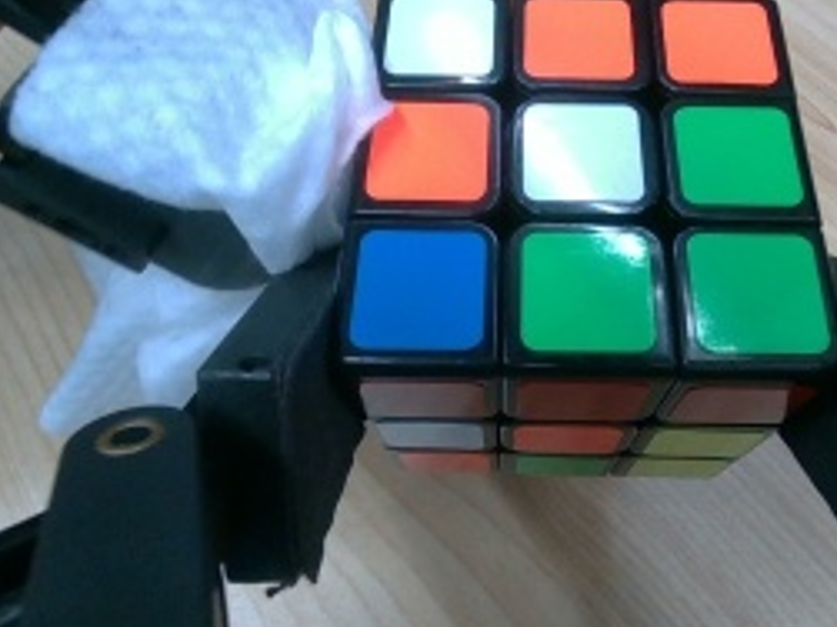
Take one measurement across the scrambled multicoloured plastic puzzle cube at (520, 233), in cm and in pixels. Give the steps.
True size: about 4.8 cm
Edge pixels: (348, 233), (818, 233)
Size in pixels = 818 - 348 = 470 px
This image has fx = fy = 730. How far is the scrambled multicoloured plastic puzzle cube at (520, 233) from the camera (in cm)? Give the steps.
Distance from the camera = focal length * true size / size in pixels = 730 * 4.8 / 470 = 7.5 cm
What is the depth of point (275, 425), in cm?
6.1
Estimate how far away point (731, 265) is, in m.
0.072
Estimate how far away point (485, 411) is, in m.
0.079
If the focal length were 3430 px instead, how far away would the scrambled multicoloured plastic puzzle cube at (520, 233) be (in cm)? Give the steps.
Distance from the camera = focal length * true size / size in pixels = 3430 * 4.8 / 470 = 35.0 cm
